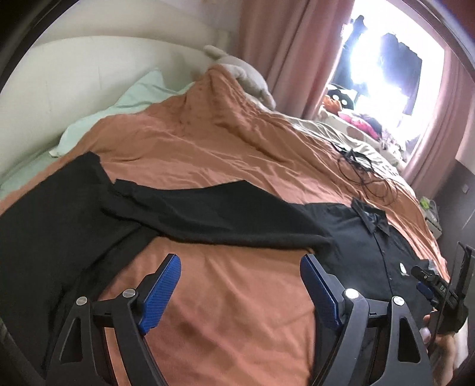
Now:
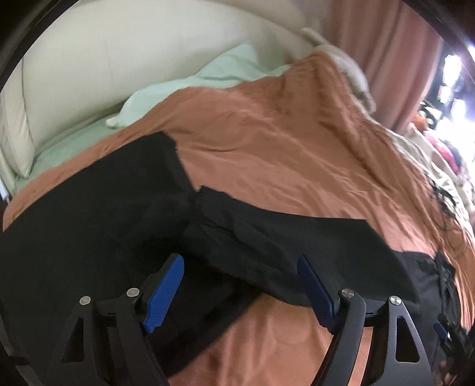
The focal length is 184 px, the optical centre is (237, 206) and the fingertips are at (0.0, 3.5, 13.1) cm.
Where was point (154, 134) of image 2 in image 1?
[85, 154]
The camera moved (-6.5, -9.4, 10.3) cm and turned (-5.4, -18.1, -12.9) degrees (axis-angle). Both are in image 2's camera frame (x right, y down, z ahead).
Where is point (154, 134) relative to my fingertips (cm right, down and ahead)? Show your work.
Match in image 1: (85, 154)
Lens distortion: too large to triangulate
Depth by eye ≈ 28.1 cm
Right of the camera ≈ -14.5 cm
Down from the camera ≈ -12.7 cm
Offset = (right, down, depth) - fingertips = (-14.5, -12.7, 28.1) - (0.0, 3.5, 13.1) = (-14.5, -16.2, 15.0) cm
If I closed now, would that point be between the fingertips? no
